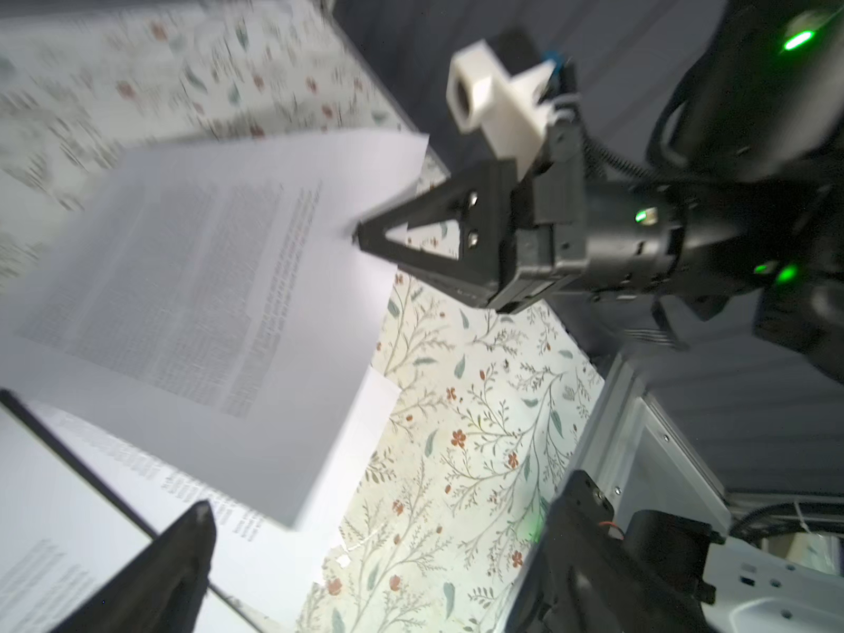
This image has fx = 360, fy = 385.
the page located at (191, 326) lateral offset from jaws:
left by 12 cm
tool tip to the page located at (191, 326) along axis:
14 cm
